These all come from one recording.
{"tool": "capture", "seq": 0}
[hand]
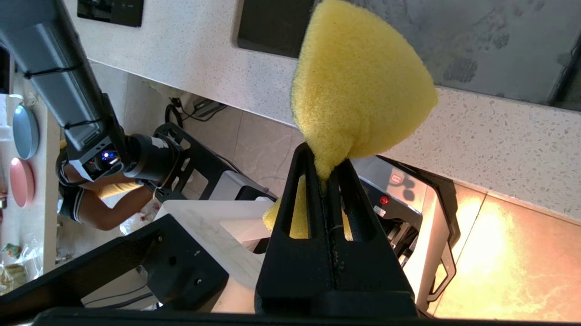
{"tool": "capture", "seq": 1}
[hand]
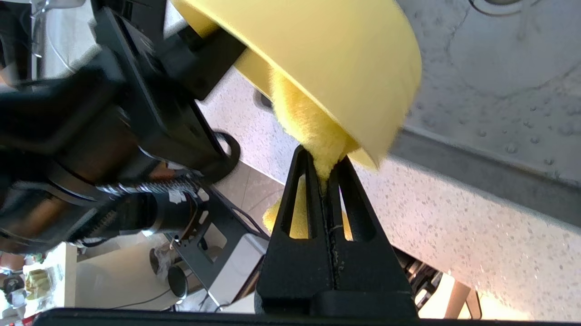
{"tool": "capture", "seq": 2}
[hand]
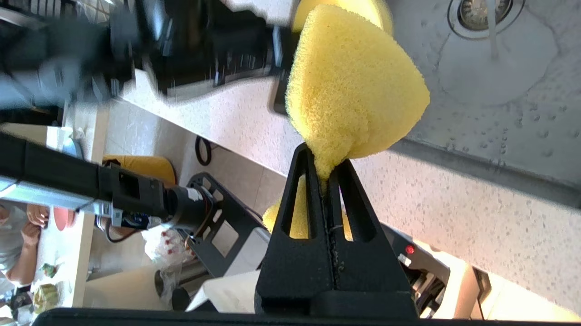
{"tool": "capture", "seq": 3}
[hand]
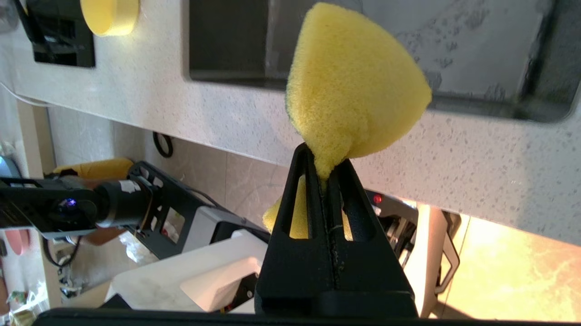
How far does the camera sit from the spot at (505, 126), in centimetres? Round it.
The estimated depth of the spot at (505, 126) from the camera is 27 cm.
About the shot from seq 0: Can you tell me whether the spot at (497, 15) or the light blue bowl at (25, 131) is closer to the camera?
Between the light blue bowl at (25, 131) and the spot at (497, 15), the nearer to the camera turns out to be the spot at (497, 15).
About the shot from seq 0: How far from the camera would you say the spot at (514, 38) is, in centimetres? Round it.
Seen from the camera, the spot at (514, 38) lies at a depth of 47 cm.
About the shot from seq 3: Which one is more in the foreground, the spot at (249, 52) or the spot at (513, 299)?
Of the spot at (249, 52) and the spot at (513, 299), the one in front from the camera's view is the spot at (249, 52).
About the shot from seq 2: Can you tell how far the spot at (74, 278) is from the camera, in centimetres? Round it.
In camera coordinates, the spot at (74, 278) has a depth of 119 cm.
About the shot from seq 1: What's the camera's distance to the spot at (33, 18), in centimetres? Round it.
The depth of the spot at (33, 18) is 97 cm.
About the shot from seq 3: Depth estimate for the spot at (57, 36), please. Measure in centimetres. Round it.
The depth of the spot at (57, 36) is 70 cm.
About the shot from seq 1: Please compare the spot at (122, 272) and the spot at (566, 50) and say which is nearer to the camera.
The spot at (122, 272) and the spot at (566, 50) differ in depth, and the closer of them is the spot at (566, 50).
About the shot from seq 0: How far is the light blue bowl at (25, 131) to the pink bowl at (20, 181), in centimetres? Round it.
The estimated distance from the pink bowl at (20, 181) to the light blue bowl at (25, 131) is 21 cm.
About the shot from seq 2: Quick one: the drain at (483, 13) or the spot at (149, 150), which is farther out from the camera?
Of the spot at (149, 150) and the drain at (483, 13), the camera is farther from the spot at (149, 150).
